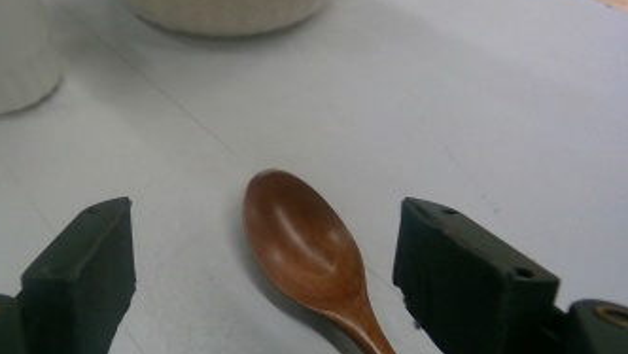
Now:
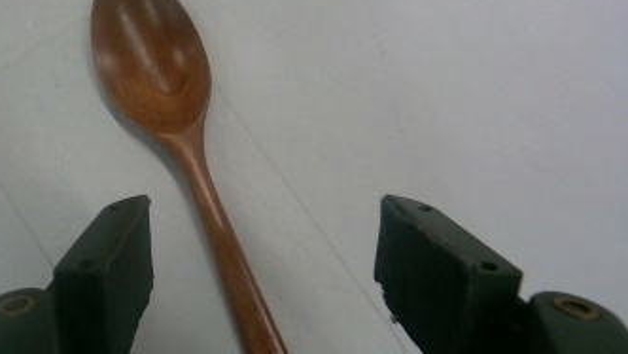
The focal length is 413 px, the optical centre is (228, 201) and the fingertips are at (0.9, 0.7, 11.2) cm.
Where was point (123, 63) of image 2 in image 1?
[280, 246]
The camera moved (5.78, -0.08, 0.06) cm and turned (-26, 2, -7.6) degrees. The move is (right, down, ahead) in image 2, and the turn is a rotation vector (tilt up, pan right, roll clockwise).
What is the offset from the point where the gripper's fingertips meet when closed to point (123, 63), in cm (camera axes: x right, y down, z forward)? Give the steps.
In image 1: (280, 246)
Lens distortion: small
Corrected for the turn = (280, 246) rotated by (26, -2, 7.6) degrees = (274, 59)
Shift in x = 274 - 123 = 151 px
Pixels from centre = 274 - 228 = 46 px
Depth = (focal length · move right - pixels from centre · move ahead) / shift = (413 · 5.78 - 46 · 0.06) / 151 = (2387.14 - 2.76) / 151 = 2384.38 / 151 = 15.8 cm
Right of the camera = (x - centre x) · depth / focal length = (123 - 228) · 15.8 / 413 = -4.0 cm
Down from the camera = (y - centre y) · depth / focal length = (63 - 201) · 15.8 / 413 = -5.3 cm
Offset = (right, down, depth) - fingertips = (-4.0, -5.3, 15.8) - (0.9, 0.7, 11.2) = (-4.9, -6.0, 4.6) cm
Between the fingers? no
